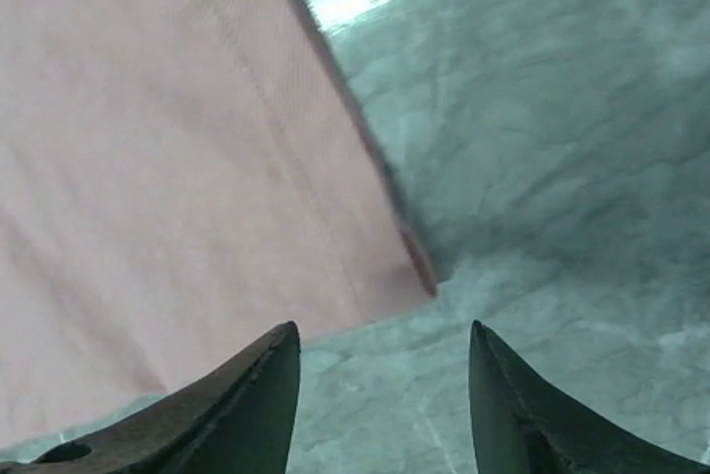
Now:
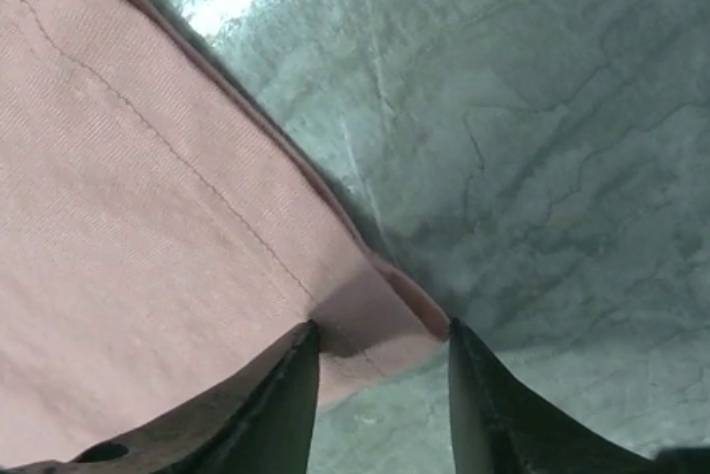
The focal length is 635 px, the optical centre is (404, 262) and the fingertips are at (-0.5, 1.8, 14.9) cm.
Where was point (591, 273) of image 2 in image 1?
[568, 283]
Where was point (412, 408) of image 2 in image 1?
[392, 382]
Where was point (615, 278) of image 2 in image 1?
[586, 290]
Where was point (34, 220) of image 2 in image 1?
[112, 120]
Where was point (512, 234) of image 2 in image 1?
[513, 238]
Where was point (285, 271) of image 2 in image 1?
[318, 211]
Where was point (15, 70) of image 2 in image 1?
out of view
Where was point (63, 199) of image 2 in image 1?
[147, 107]
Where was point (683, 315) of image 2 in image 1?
[633, 333]
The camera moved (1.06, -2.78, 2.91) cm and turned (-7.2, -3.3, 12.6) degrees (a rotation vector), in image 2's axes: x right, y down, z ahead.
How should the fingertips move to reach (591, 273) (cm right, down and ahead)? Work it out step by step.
Match in image 1: (568, 283)
Lens distortion: small
Corrected for the turn = (568, 283) rotated by (7.2, 3.3, -12.6) degrees = (601, 162)
Parallax in y = 162 - 273 = -111 px
Pixels from centre = 162 - 262 = -100 px
Depth = (focal length * move down - pixels from centre * move ahead) / parallax = (635 * (-2.78) - (-100) * 2.91) / (-111) = (-1765.3 - (-291)) / (-111) = -1474.3 / (-111) = 13.3 cm
Right of the camera = (x - centre x) * depth / focal length = (591 - 404) * 13.3 / 635 = 3.9 cm
Down from the camera = (y - centre y) * depth / focal length = (273 - 262) * 13.3 / 635 = 0.2 cm
From the fingertips = (right, down, depth) - fingertips = (3.9, 0.2, 13.3) - (-0.5, 1.8, 14.9) = (4.4, -1.6, -1.6) cm
Would the fingertips close on that exact spot? no
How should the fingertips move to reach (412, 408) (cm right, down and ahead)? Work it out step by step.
Match in image 1: (392, 382)
Lens distortion: small
Corrected for the turn = (392, 382) rotated by (7.2, 3.3, -12.6) degrees = (446, 297)
Parallax in y = 297 - 408 = -111 px
Pixels from centre = 297 - 262 = 35 px
Depth = (focal length * move down - pixels from centre * move ahead) / parallax = (635 * (-2.78) - 35 * 2.91) / (-111) = (-1765.3 - 101.85) / (-111) = -1867.15 / (-111) = 16.8 cm
Right of the camera = (x - centre x) * depth / focal length = (412 - 404) * 16.8 / 635 = 0.2 cm
Down from the camera = (y - centre y) * depth / focal length = (408 - 262) * 16.8 / 635 = 3.9 cm
From the fingertips = (right, down, depth) - fingertips = (0.2, 3.9, 16.8) - (-0.5, 1.8, 14.9) = (0.7, 2.1, 1.9) cm
Would the fingertips close on that exact spot? no
